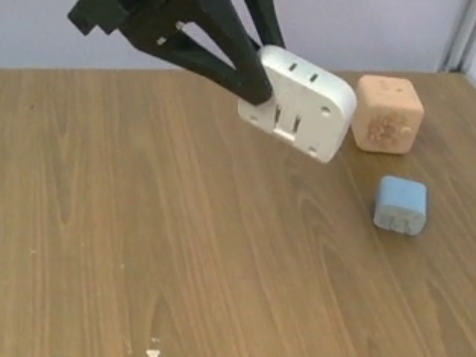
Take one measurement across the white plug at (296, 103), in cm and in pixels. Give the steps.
True size ≈ 4.5 cm
Endpoints: (280, 137), (316, 66)
Size in pixels = sqrt((316 - 280)^2 + (137 - 66)^2) = 80 px
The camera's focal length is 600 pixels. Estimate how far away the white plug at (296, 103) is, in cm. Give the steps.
Distance from the camera = focal length * true size / size in pixels = 600 * 4.5 / 80 = 33.8 cm
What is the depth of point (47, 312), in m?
0.406
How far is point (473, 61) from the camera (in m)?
0.783
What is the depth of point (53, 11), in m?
0.643
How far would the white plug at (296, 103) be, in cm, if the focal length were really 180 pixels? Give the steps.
Distance from the camera = focal length * true size / size in pixels = 180 * 4.5 / 80 = 10.1 cm
